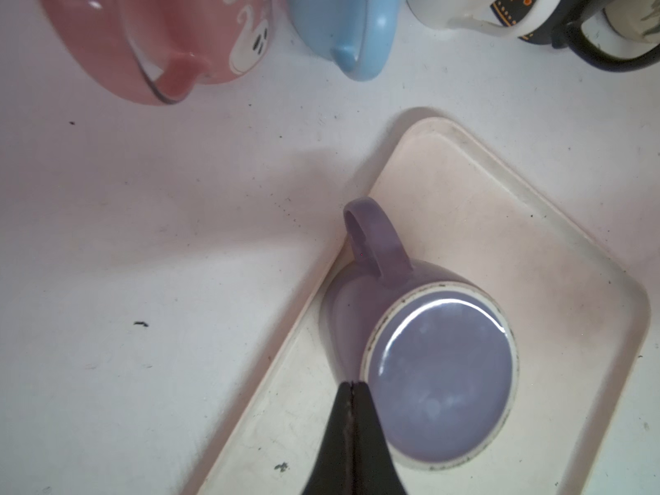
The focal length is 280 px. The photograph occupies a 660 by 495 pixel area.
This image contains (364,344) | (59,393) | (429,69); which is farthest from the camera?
(429,69)

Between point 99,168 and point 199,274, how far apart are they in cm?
8.1

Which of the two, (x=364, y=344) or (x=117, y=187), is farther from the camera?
(x=117, y=187)

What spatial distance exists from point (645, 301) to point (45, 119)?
1.495 ft

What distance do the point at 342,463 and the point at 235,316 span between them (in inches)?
5.43

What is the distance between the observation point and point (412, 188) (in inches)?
7.84

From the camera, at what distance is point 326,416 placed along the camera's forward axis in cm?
19.3

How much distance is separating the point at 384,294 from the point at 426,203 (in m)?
0.106

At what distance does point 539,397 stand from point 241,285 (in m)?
0.250

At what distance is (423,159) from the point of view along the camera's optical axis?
0.656 ft

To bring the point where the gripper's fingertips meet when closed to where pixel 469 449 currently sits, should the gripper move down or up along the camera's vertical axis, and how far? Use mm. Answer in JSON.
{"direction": "down", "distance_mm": 31}

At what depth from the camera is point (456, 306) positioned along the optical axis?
0.113 m

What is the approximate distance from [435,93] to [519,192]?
99 millimetres

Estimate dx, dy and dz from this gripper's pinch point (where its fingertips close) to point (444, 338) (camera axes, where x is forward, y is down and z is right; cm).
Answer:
(1.9, -1.4, 4.1)

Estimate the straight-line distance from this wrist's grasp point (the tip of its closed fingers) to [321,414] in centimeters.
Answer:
11.4

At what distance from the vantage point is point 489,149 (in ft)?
0.697

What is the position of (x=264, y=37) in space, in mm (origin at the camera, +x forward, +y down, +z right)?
(170, -119, -39)

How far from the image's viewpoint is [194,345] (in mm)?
183

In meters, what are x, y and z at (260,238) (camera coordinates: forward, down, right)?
(0.188, -0.006, -0.045)

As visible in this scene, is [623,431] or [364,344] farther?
[623,431]

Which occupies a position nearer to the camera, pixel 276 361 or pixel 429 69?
pixel 276 361

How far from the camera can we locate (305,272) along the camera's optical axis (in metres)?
0.192

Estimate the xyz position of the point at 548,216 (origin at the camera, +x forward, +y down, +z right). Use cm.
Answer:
(21.4, -2.4, 18.0)

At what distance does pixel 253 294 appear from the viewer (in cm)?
18.7

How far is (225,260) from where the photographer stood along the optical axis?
185 mm

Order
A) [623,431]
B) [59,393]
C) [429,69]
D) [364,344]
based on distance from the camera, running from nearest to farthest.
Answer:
[364,344]
[59,393]
[429,69]
[623,431]

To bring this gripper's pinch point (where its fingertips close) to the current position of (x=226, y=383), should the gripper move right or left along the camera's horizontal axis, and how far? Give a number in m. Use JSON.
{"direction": "left", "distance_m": 0.072}
